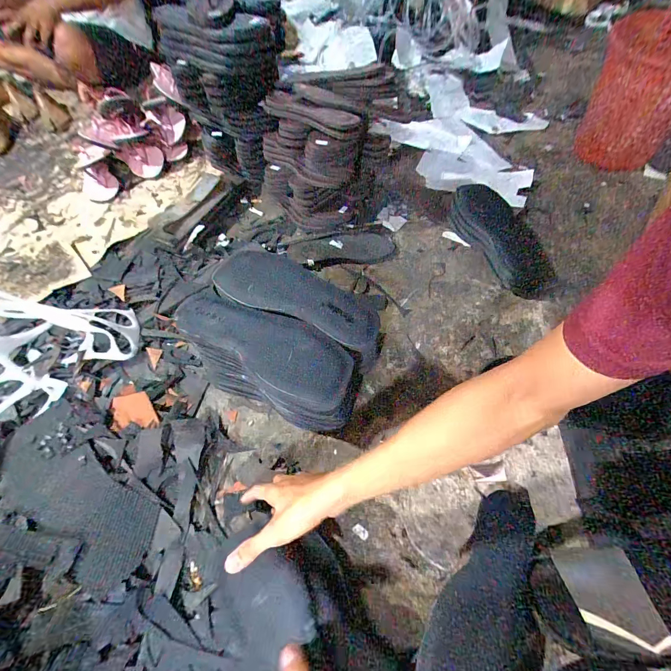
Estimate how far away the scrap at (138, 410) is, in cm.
54.7
